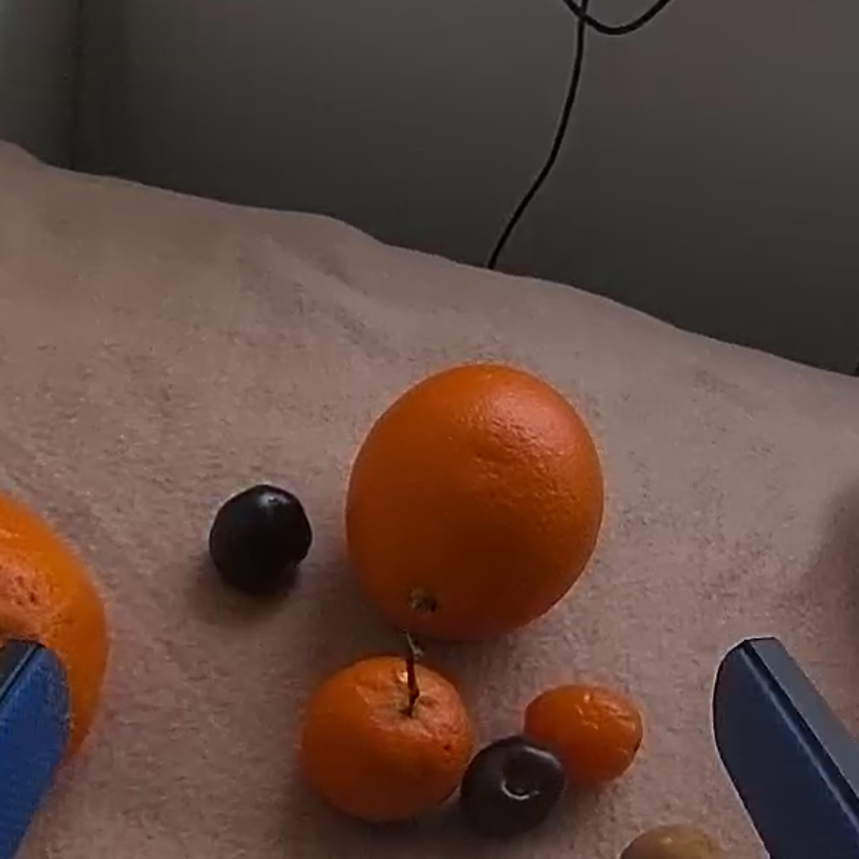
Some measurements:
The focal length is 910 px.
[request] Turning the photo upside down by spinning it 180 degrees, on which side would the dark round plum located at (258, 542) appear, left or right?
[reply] right
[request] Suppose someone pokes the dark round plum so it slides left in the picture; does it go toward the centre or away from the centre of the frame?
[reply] away from the centre
